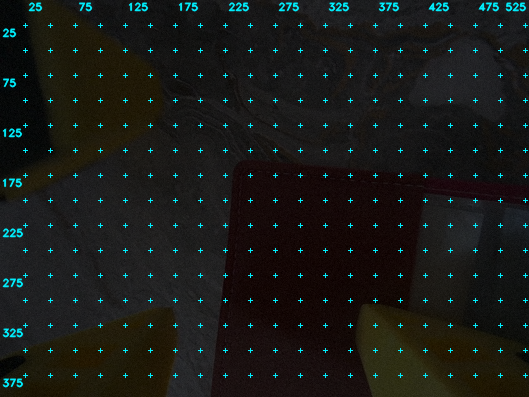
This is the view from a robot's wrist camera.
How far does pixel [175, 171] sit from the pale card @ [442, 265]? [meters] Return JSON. {"value_m": 0.098}
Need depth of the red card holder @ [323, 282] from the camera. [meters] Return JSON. {"value_m": 0.099}
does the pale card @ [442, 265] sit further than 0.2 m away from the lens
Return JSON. {"value": false}
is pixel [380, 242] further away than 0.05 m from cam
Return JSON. {"value": true}
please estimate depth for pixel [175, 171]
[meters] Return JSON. {"value_m": 0.130}
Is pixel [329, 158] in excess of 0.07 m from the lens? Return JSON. {"value": true}
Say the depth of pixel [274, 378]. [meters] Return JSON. {"value_m": 0.110}
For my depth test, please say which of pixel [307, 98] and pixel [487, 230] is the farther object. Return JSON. {"value": "pixel [307, 98]"}
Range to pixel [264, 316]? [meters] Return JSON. {"value_m": 0.109}
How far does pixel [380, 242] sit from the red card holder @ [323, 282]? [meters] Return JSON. {"value_m": 0.021}
